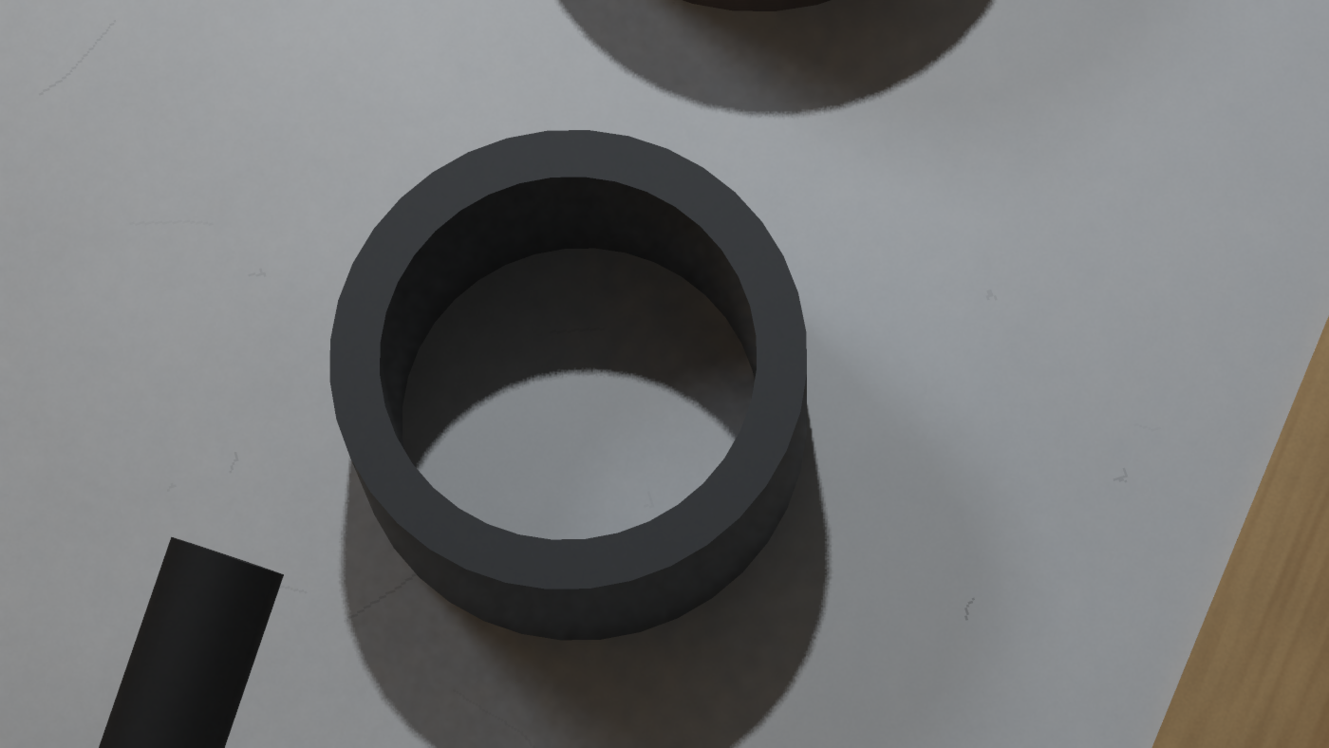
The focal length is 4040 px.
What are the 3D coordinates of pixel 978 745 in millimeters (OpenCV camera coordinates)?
(65, 77, 837)

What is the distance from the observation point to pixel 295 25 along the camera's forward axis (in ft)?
2.90

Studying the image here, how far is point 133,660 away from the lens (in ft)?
2.39

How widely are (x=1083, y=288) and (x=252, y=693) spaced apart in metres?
0.20

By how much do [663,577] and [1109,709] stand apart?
0.10m

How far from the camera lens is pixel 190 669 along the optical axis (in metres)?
0.72

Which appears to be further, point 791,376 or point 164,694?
point 791,376

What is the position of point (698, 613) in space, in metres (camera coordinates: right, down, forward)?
(0.007, 0.050, 0.846)

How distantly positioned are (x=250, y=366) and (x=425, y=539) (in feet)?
0.27

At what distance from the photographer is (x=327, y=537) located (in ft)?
2.80

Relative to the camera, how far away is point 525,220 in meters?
0.85

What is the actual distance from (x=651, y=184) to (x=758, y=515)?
7.1 cm

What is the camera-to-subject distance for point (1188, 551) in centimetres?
84.6

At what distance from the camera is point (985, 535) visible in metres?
0.85

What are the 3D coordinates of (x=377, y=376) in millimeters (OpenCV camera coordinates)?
(-58, 0, 812)

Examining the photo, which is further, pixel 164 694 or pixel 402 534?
pixel 402 534

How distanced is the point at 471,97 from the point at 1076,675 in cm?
18.1

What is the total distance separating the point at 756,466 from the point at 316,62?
5.89 inches

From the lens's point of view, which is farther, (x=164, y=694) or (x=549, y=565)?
(x=549, y=565)

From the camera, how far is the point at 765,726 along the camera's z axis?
0.84m

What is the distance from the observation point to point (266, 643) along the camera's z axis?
84.7 centimetres
